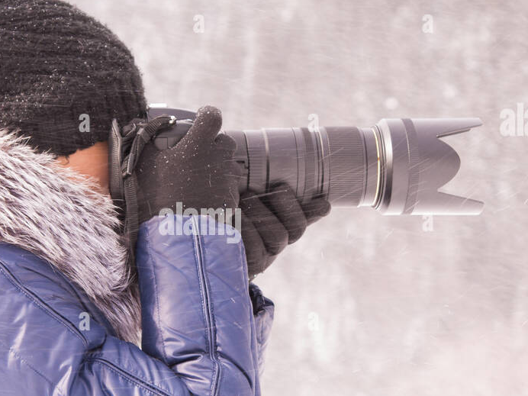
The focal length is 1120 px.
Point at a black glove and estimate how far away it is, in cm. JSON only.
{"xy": [190, 170], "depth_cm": 104.5}
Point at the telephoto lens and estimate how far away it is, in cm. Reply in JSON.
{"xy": [349, 161], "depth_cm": 121.0}
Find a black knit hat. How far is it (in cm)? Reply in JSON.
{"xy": [10, 56], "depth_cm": 104.1}
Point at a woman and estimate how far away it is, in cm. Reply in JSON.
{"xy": [42, 282], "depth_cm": 98.4}
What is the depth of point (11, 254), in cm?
98.2
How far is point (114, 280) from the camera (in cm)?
105.5
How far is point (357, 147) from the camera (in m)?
1.219
